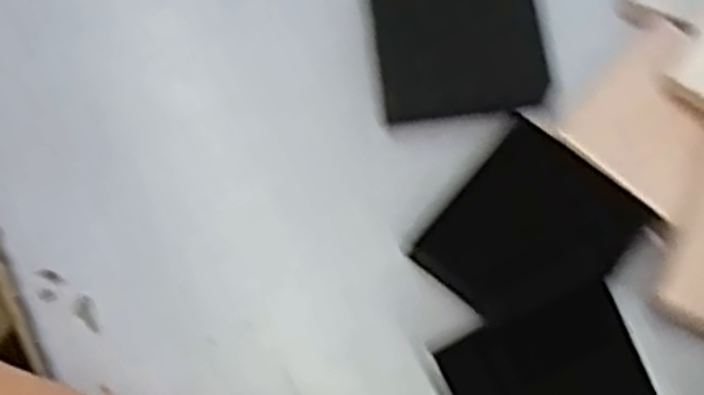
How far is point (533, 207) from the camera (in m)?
0.37
